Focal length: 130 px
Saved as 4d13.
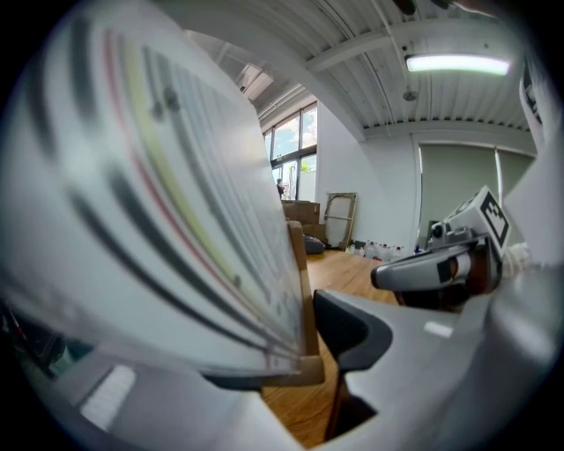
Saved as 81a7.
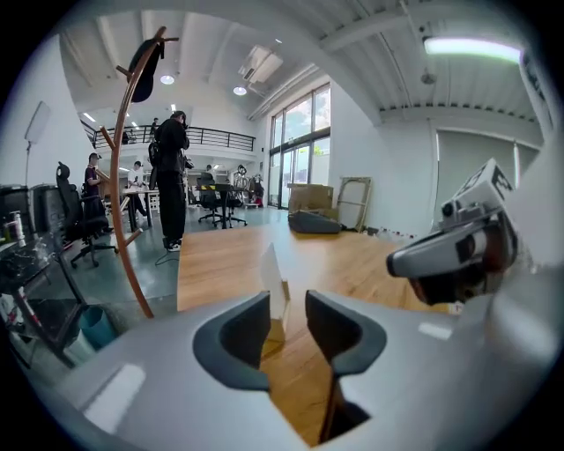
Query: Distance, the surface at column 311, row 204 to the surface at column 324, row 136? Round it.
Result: 8 feet.
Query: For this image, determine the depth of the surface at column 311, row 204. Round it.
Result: 9 feet.
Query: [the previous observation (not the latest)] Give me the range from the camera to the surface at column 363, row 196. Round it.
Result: 8 feet.
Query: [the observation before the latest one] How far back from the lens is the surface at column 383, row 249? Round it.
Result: 7 feet.
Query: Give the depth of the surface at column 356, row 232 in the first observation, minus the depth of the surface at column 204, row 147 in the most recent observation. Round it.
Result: -7 feet.
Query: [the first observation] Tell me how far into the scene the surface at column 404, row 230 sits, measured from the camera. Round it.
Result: 7 feet.
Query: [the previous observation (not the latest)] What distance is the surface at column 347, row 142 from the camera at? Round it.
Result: 9 feet.
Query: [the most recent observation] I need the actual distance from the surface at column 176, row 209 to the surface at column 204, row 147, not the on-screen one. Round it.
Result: 17 feet.
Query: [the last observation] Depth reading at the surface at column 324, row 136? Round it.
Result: 11 feet.
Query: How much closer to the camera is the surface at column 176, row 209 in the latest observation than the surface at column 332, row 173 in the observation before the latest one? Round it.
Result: 6 feet.
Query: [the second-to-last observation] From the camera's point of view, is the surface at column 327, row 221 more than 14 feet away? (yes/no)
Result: No.
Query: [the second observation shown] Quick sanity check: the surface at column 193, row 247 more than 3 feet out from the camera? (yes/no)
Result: No.
